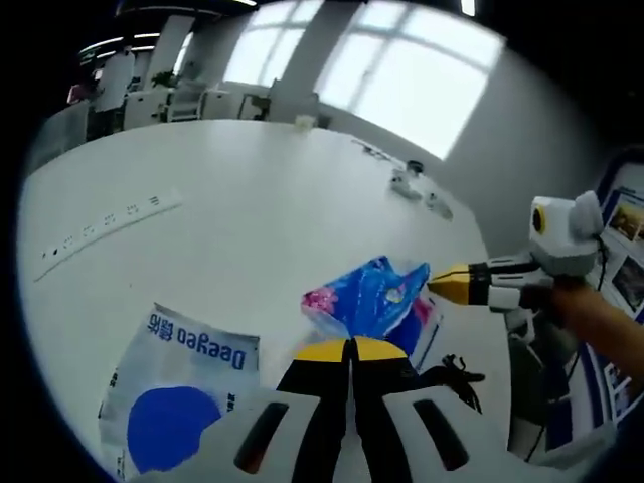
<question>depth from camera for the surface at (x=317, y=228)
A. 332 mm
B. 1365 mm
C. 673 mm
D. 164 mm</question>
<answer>A</answer>
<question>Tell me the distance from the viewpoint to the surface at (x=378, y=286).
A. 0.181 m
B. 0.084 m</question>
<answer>A</answer>
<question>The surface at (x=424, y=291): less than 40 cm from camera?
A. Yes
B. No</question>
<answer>A</answer>
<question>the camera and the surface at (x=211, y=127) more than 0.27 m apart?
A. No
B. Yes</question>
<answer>B</answer>
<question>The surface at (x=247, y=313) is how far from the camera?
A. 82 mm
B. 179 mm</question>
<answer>B</answer>
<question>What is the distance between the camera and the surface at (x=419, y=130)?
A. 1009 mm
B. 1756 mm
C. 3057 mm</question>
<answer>B</answer>
